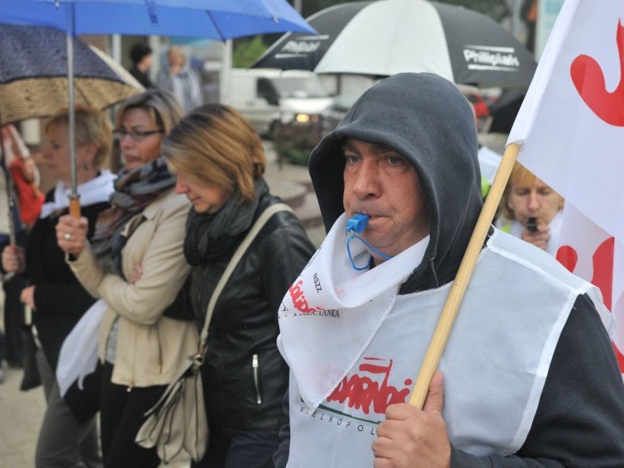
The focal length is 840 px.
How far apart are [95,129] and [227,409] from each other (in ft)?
6.07

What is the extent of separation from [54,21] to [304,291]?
2.84 meters

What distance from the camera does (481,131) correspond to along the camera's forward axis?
24166mm

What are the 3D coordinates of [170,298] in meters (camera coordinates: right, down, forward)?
(-0.56, 0.26, 3.38)

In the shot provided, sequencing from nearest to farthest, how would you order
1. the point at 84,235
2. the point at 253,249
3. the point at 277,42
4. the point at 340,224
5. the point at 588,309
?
the point at 588,309 < the point at 340,224 < the point at 253,249 < the point at 84,235 < the point at 277,42

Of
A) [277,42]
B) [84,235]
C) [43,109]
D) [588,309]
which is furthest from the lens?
[277,42]

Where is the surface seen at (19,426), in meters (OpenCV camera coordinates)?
(-1.87, 1.23, 5.41)

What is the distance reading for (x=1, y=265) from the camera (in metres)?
5.13

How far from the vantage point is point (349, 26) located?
4769 mm

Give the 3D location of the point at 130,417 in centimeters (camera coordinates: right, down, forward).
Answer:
(-72, 72, 333)

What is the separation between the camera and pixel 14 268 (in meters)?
4.19

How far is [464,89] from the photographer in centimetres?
2145

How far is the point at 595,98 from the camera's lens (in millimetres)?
2116

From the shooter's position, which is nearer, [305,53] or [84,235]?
[84,235]

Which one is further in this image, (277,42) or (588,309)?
(277,42)

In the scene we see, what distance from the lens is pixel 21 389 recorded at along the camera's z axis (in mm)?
4417

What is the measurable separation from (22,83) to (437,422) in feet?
11.4

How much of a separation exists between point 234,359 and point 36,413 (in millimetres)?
3108

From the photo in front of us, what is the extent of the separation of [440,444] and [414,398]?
101mm

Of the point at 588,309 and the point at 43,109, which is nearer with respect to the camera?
the point at 588,309

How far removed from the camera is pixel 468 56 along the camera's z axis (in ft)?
14.6

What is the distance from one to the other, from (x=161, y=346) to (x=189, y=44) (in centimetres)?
1401

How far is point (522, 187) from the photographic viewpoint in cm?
391
